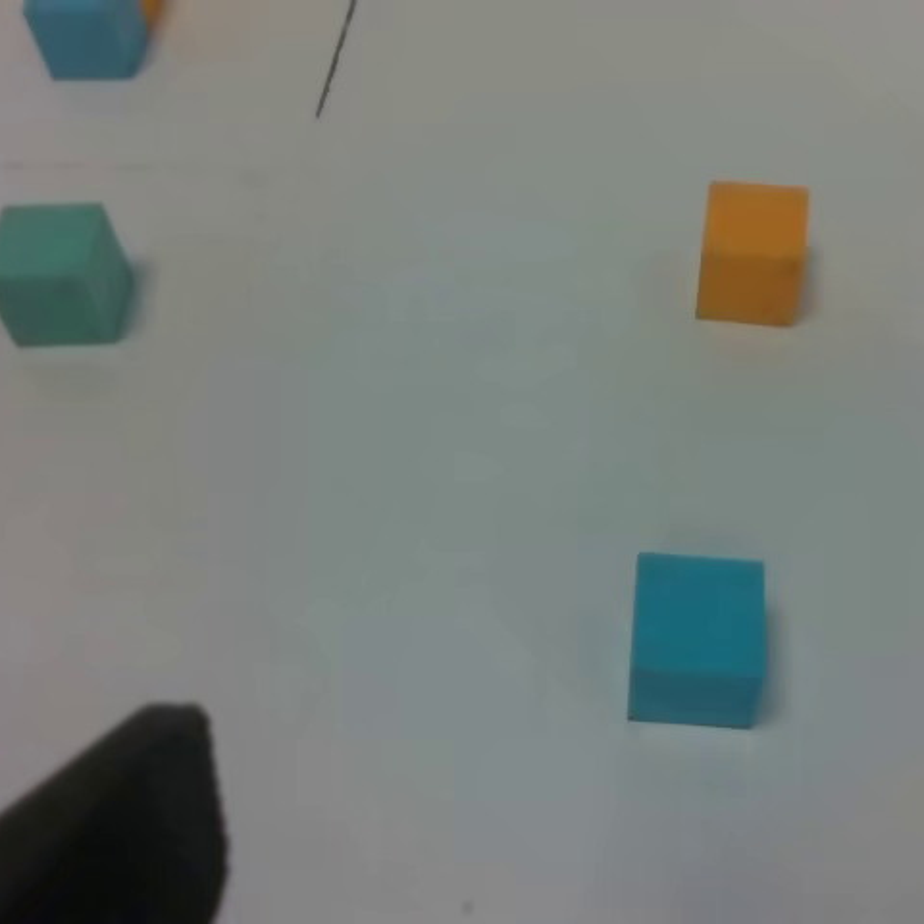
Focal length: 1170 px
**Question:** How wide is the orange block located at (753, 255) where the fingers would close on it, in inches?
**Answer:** 1.6 inches.

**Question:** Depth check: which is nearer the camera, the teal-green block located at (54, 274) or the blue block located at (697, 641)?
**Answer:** The blue block.

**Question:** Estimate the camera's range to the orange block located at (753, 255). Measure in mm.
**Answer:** 462 millimetres.

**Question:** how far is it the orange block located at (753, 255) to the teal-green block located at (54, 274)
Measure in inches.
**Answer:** 10.7 inches.

